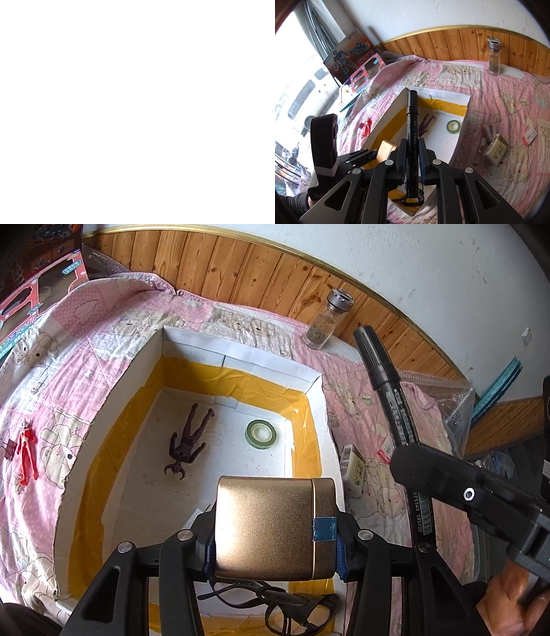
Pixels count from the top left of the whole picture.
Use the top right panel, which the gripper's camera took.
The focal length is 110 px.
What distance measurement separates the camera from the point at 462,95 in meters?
0.252

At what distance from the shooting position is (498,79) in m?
0.359

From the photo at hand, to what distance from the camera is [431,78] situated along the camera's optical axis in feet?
1.786

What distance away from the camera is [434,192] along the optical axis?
6.11 inches

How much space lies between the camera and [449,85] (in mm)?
459

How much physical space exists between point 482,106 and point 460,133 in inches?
8.75

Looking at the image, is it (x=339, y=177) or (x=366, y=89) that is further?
(x=366, y=89)

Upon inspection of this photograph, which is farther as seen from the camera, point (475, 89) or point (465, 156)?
point (475, 89)

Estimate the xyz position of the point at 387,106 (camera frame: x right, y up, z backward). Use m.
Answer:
(-0.122, 0.037, -0.540)

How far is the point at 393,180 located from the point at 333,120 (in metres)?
0.085

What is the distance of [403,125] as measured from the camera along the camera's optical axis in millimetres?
402

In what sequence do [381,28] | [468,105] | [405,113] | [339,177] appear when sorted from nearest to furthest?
[339,177] → [468,105] → [405,113] → [381,28]

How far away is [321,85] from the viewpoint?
3.050 metres

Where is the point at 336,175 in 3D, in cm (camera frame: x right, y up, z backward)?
(-8.8, -7.3, -8.7)

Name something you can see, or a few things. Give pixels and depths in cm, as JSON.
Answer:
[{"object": "black marker", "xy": [412, 130], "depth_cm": 12.0}]

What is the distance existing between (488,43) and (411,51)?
538 mm

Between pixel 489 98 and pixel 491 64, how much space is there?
0.195 meters

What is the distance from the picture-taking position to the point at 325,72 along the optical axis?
299.8cm
